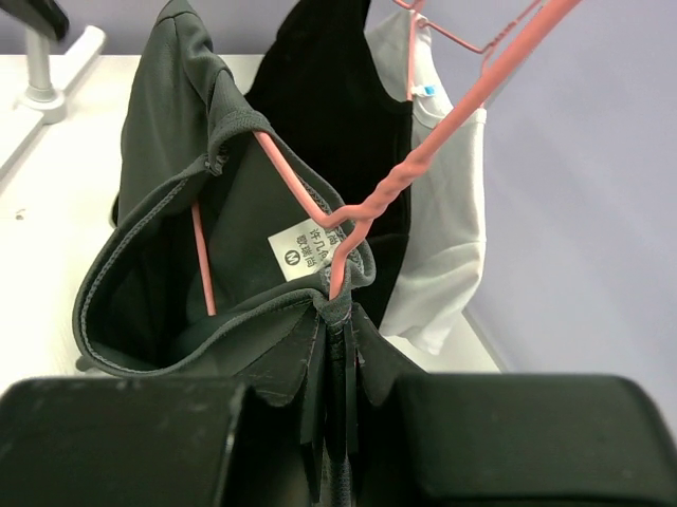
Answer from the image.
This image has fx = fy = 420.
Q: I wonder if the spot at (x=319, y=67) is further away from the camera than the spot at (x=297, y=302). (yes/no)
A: Yes
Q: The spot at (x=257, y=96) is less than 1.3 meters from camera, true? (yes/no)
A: Yes
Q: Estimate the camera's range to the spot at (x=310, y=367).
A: Roughly 0.092 meters
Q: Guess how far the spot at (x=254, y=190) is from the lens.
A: Roughly 0.180 meters
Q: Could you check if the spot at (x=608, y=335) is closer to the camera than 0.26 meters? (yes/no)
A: No
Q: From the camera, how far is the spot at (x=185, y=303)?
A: Roughly 0.230 meters
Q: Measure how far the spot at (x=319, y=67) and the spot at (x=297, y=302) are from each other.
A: Roughly 0.464 meters
